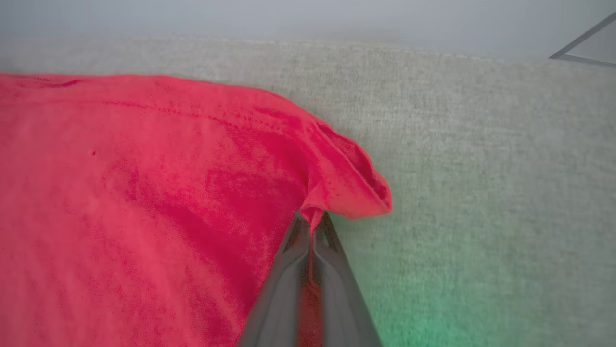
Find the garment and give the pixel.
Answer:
(120, 193)

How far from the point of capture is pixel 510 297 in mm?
104

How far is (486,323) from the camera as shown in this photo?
10.6 cm

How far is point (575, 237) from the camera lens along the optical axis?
0.108m
